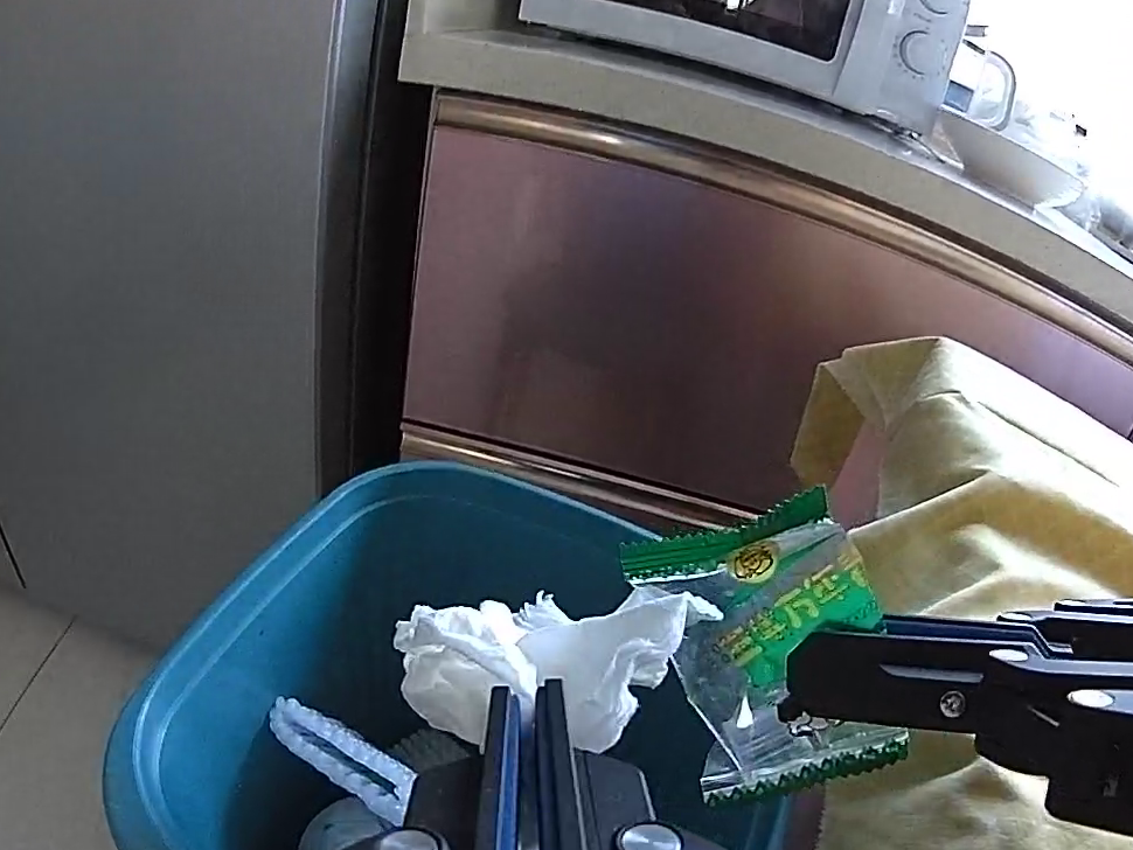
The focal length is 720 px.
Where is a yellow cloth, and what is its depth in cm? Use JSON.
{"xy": [1009, 501], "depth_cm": 23.3}
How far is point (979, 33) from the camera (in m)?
0.685
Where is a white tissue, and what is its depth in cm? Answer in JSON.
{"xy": [457, 654], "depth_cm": 14.7}
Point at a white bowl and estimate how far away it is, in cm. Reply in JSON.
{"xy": [995, 159], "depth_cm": 53.2}
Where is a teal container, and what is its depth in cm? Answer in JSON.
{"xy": [210, 807], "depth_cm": 22.4}
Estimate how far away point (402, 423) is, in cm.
69.8
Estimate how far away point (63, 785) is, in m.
0.749
